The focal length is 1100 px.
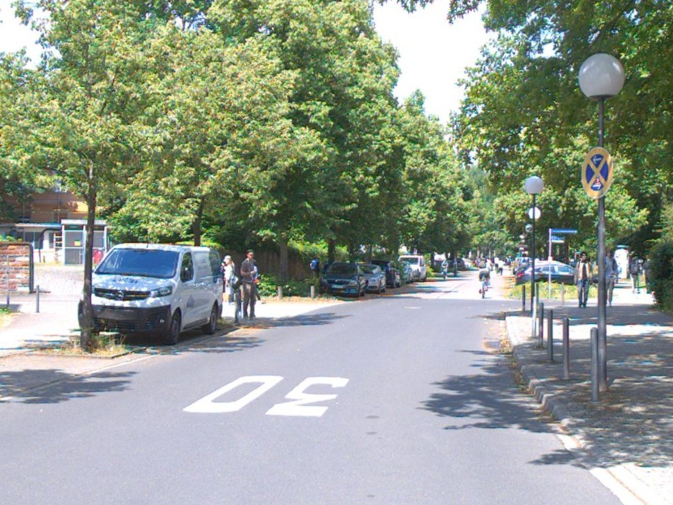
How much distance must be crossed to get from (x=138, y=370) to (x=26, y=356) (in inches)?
105

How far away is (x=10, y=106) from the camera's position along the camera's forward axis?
17.9 metres

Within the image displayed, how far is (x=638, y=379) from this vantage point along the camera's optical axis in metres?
14.1

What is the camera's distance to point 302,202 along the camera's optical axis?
43138 millimetres

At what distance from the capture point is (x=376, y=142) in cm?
5283

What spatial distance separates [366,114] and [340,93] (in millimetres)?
2498

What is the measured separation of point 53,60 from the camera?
1986 centimetres

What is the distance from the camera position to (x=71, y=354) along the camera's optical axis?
18.5m

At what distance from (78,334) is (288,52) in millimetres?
22160

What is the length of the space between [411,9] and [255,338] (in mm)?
11603

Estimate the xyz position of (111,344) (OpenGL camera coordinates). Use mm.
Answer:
(-4005, -1565, -19628)

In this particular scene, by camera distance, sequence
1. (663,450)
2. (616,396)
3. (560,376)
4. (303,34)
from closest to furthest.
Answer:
(663,450) < (616,396) < (560,376) < (303,34)

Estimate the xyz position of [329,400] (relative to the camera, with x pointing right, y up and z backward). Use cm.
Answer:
(-7, -158, -1232)

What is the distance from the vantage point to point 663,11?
12307 millimetres

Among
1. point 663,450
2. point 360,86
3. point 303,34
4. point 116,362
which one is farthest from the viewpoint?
point 360,86

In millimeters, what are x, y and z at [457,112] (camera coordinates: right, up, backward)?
(3228, 3529, -29277)

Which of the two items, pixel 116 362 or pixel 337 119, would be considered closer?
pixel 116 362

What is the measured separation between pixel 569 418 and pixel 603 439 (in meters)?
1.33

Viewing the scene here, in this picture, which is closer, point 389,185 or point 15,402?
point 15,402

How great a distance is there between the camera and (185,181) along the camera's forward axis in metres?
26.3

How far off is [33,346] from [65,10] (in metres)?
5.56

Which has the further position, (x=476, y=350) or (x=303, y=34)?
(x=303, y=34)

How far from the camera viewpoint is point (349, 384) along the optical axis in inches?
558
